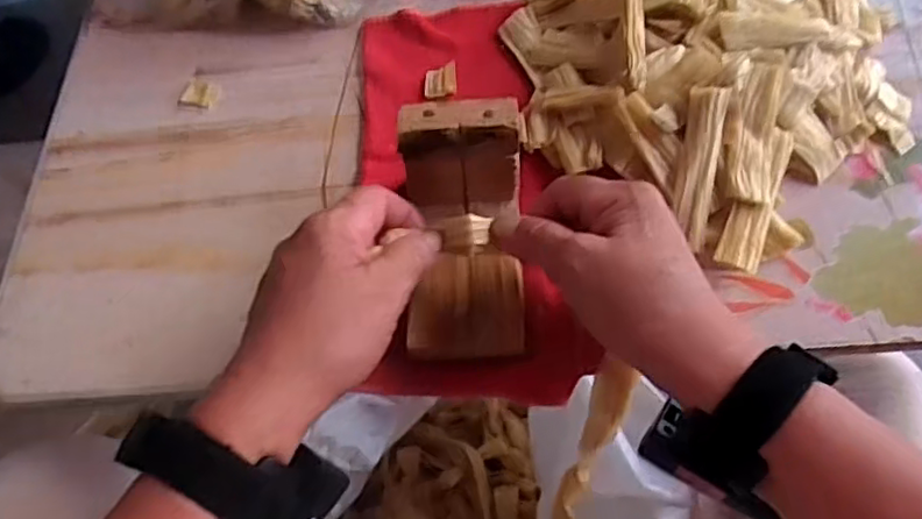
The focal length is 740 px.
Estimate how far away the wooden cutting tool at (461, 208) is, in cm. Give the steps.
Edge pixels: (457, 100), (466, 358)
Physical size across the view ≈ 12.9 cm
Apparent size = √((466 − 457)² + (358 − 100)²) = 258 px
Distance = focal length × physical size / apparent size = 740 × 12.9 / 258 = 37.0 cm
